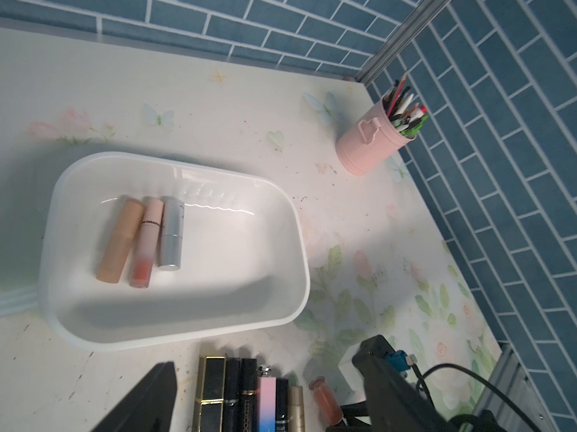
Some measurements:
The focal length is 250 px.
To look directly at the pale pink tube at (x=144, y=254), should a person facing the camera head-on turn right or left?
right
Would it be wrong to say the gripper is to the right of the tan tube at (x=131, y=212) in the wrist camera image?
no
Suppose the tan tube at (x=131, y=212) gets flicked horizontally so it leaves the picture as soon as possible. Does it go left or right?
left
